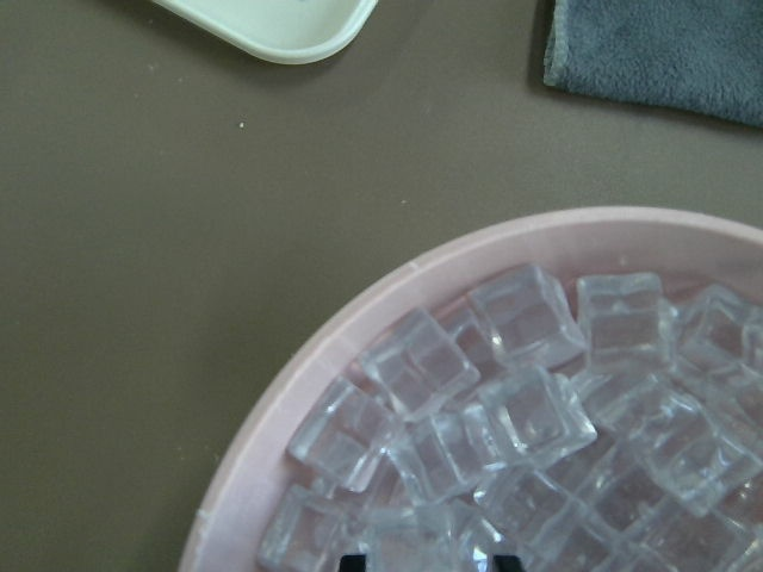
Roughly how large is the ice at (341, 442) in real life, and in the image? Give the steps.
True size ≈ 2.6 cm
Edge pixels: (322, 473), (370, 396)
Size in the image = √((370 − 322)² + (473 − 396)²) = 91 px
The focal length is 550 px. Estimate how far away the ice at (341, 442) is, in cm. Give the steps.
Distance from the camera = focal length × true size ÷ size in the image = 550 × 2.6 ÷ 91 = 15.7 cm
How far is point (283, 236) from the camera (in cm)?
22.4
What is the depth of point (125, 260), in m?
0.219
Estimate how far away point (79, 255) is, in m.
0.218
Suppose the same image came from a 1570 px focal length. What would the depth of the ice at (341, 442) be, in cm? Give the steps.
Distance from the camera = focal length × true size ÷ size in the image = 1570 × 2.6 ÷ 91 = 44.9 cm
